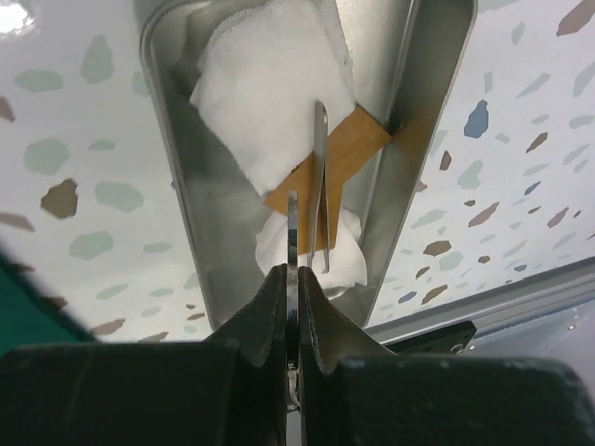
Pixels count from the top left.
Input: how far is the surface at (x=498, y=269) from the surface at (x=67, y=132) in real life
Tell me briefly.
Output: About 30.5 cm apart.
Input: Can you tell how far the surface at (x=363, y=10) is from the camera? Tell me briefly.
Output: Looks like 12.6 cm.
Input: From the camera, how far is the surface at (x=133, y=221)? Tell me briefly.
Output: I'd estimate 16.3 cm.
